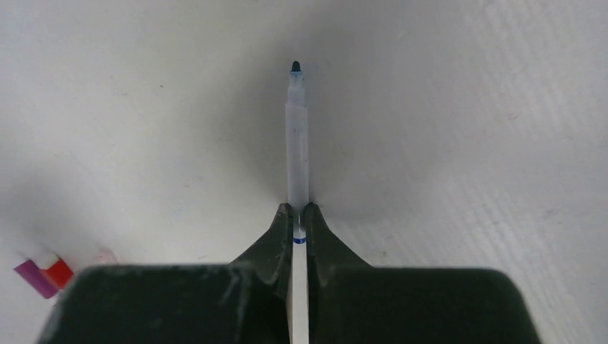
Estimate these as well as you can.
depth at the spot at (21, 74) = 0.164 metres
the spot at (64, 154) or the spot at (26, 200) farther away = the spot at (26, 200)
viewer distance to the spot at (58, 175) = 0.200 metres
the spot at (497, 174) depth estimate = 0.117 metres
farther target (the spot at (72, 233), the spot at (454, 193)) = the spot at (72, 233)
the spot at (26, 200) → the spot at (64, 154) length = 0.078 metres
the spot at (58, 175) → the spot at (72, 233) length = 0.056 metres
